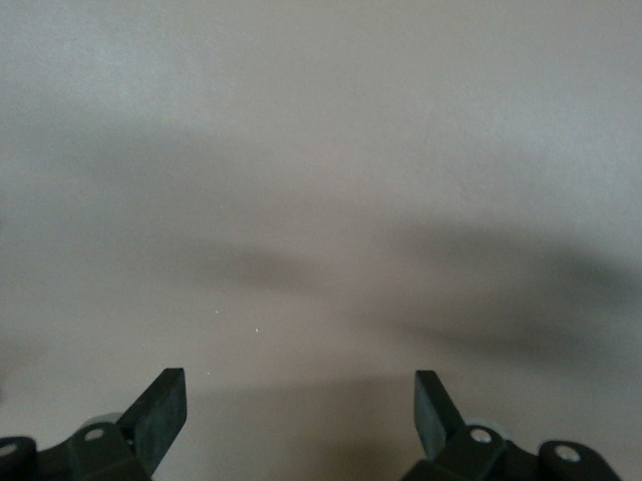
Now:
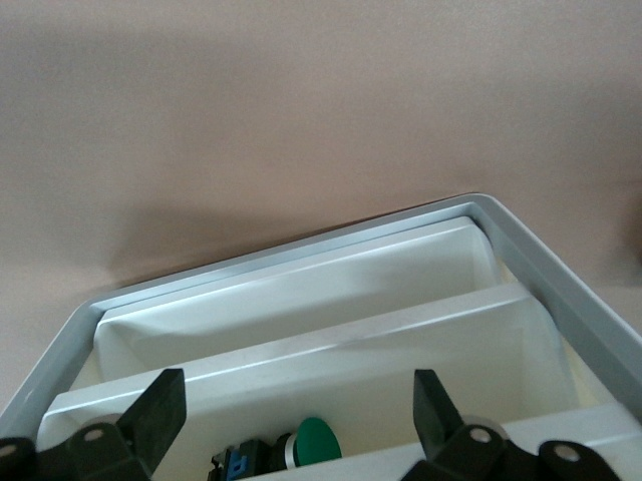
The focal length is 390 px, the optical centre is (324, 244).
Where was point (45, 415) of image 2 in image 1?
out of view
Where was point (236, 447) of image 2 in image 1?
out of view
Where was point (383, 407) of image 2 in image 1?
out of view
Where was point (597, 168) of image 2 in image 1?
out of view
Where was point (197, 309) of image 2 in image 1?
out of view
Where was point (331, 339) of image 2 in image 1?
out of view
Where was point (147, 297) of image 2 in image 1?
out of view
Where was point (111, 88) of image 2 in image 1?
[293, 428]
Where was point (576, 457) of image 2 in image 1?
on the gripper
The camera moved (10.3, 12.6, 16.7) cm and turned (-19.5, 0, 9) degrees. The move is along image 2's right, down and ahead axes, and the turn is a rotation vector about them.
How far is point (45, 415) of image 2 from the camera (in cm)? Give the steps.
Same point in image 1: out of view, so can't triangulate
Depth ~ 19.6 cm
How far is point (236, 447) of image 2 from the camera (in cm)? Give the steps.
Same point in image 1: out of view, so can't triangulate
Depth ~ 23.1 cm
